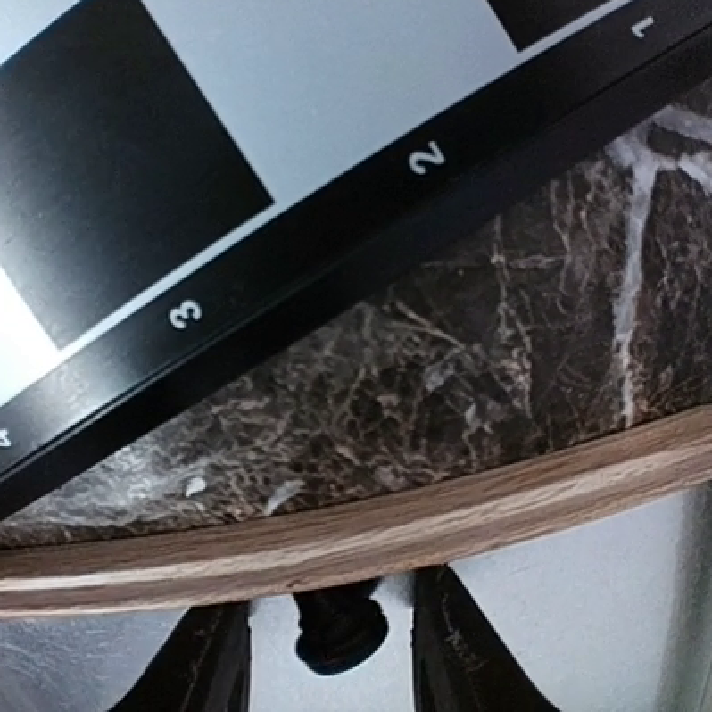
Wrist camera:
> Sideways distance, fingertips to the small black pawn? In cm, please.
0.2 centimetres right
